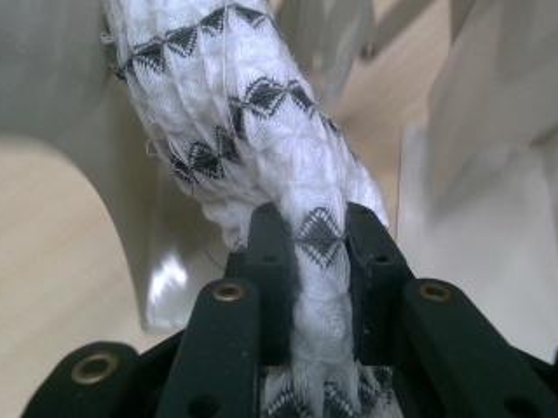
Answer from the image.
<question>4 cm — is the spot at (386, 281) closer than that to the camera?
a: No
b: Yes</question>
<answer>a</answer>
<question>Any idea how far the white sock at (253, 131) is from the spot at (243, 222)?
a: 1.3 cm
b: 2.2 cm
c: 3.7 cm
d: 6.2 cm</question>
<answer>c</answer>
<question>Tell me the distance from the camera to the white sock at (253, 131).
a: 0.9 cm
b: 4.2 cm
c: 9.1 cm
d: 2.0 cm</question>
<answer>c</answer>
<question>At what distance from the camera does the spot at (168, 349) appear?
a: 3.3 cm
b: 0.7 cm
c: 6.9 cm
d: 1.5 cm</question>
<answer>c</answer>
<question>distance camera the spot at (168, 263)
a: 33.2 cm
b: 17.4 cm</question>
<answer>b</answer>
<question>Depth reading at the spot at (426, 164)?
a: 31.1 cm
b: 10.7 cm
c: 21.8 cm
d: 15.3 cm</question>
<answer>c</answer>
<question>Give me the depth of the spot at (39, 316).
a: 29.6 cm
b: 15.8 cm</question>
<answer>b</answer>
<question>Depth of the spot at (16, 215) from the viewer?
a: 27.9 cm
b: 18.0 cm</question>
<answer>b</answer>
